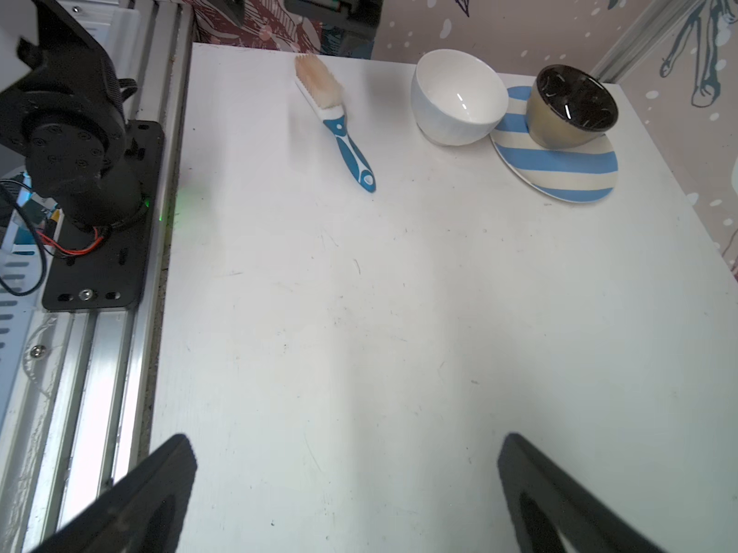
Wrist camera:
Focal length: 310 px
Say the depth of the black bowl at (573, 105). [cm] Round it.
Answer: Approximately 46 cm.
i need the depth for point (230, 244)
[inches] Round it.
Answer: Roughly 12 in from the viewpoint.
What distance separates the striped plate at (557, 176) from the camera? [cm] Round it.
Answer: Looks like 45 cm.
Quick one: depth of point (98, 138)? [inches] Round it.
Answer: 7 in or so.
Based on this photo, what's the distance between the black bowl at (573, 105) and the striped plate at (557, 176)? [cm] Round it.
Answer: Just about 10 cm.
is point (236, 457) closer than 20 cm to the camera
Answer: no
